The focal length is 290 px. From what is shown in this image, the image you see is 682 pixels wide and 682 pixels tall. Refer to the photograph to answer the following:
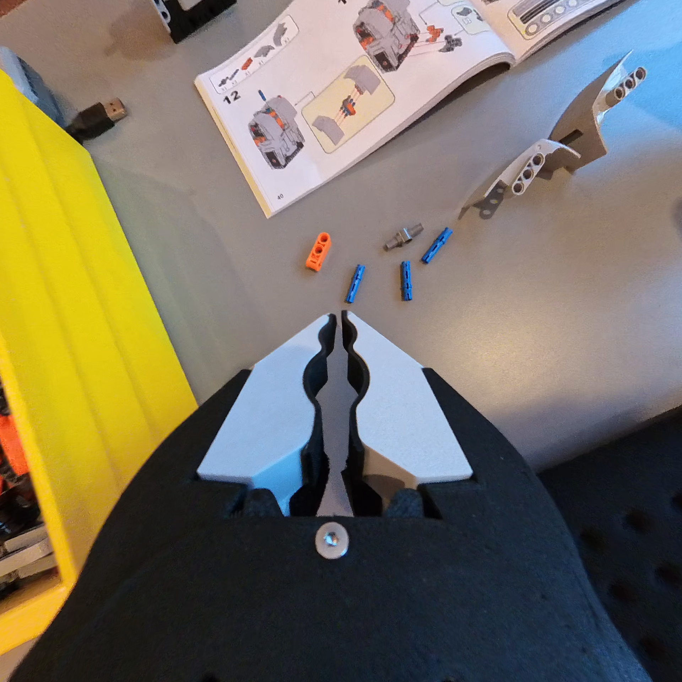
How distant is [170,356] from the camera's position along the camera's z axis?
183mm

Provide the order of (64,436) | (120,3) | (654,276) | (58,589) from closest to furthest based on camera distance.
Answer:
1. (64,436)
2. (58,589)
3. (654,276)
4. (120,3)

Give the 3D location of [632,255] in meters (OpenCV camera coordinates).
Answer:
(0.163, -0.048, 0.160)

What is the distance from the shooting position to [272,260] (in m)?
0.190

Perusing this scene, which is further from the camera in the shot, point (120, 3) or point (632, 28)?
point (120, 3)

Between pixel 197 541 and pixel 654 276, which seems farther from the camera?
pixel 654 276

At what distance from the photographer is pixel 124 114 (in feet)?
0.709

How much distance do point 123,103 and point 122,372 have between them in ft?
0.733

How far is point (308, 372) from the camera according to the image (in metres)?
0.095

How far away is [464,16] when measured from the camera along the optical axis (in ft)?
0.557

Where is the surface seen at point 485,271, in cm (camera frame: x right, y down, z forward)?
(8.6, -4.1, 17.1)

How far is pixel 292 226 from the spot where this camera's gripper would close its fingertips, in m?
0.079

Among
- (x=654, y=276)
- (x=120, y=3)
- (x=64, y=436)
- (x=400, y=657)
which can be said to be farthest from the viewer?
(x=120, y=3)

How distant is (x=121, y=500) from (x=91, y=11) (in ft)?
1.255

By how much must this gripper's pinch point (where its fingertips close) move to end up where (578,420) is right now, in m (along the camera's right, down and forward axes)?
(0.130, 0.057, 0.003)

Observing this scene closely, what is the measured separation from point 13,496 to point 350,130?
30.2cm

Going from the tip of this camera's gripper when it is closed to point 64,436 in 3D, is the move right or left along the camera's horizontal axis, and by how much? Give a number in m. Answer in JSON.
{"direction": "left", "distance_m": 0.091}

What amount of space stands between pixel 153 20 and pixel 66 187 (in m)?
0.171

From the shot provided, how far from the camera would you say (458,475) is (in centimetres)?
6.4

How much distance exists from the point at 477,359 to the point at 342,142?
16.2 cm

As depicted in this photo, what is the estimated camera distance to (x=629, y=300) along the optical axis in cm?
15.8

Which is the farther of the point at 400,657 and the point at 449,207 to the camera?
the point at 449,207

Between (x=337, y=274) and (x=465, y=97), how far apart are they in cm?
14.0

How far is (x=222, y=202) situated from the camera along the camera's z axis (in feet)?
0.656

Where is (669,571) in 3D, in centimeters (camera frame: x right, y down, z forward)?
(14.4, 10.1, 12.5)

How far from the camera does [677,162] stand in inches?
6.35

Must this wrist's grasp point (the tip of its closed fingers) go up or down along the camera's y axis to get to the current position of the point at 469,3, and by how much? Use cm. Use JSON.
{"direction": "up", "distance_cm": 19.3}
